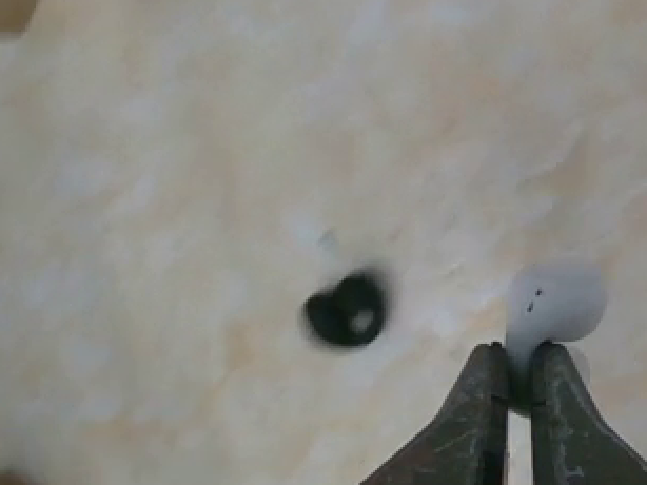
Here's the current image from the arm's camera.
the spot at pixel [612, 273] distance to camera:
242 mm.
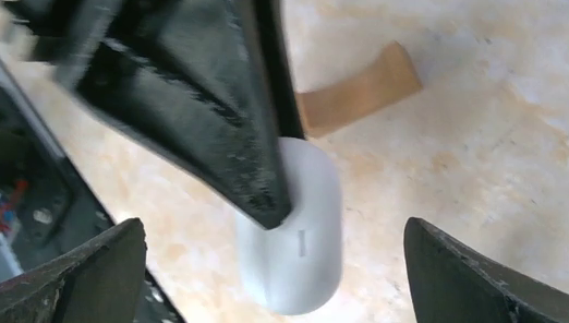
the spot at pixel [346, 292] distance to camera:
290 mm.
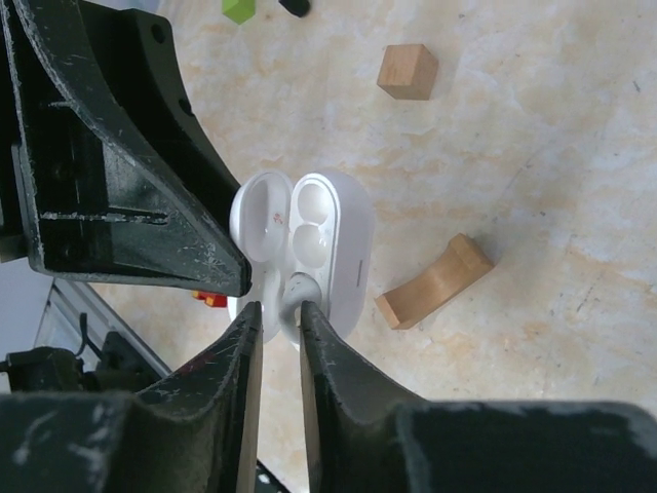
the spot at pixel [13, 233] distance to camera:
155 mm.
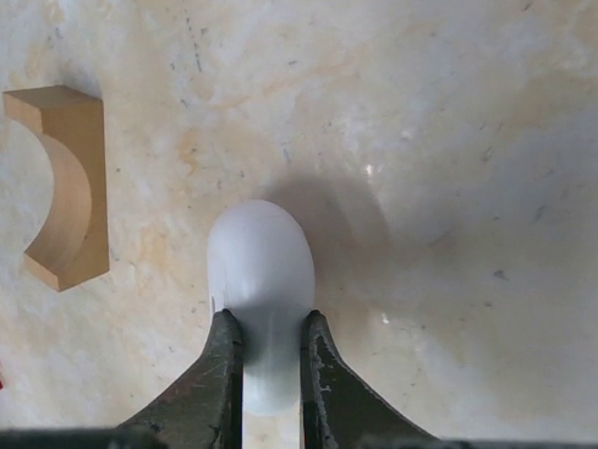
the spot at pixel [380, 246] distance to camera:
146 mm.
